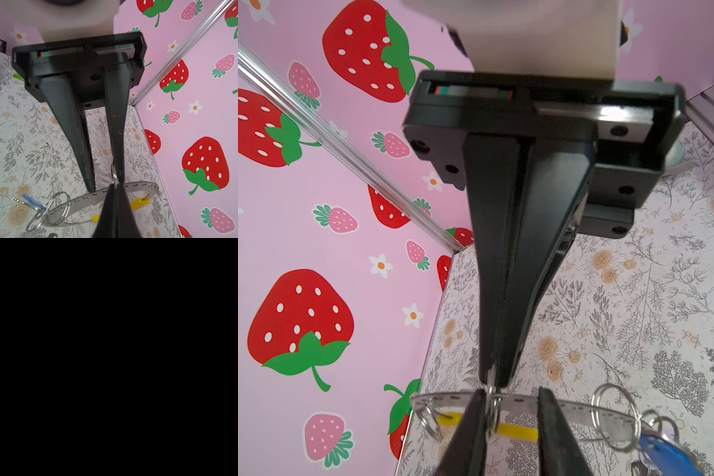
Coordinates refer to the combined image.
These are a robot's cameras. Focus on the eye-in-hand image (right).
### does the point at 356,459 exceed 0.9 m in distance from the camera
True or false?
false

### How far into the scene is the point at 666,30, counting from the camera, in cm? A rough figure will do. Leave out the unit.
48

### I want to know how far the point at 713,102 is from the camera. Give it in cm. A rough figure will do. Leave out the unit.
49

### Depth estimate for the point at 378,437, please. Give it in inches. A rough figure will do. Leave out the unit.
22

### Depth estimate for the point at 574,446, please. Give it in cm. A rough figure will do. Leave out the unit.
6

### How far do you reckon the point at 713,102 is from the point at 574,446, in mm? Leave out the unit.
703

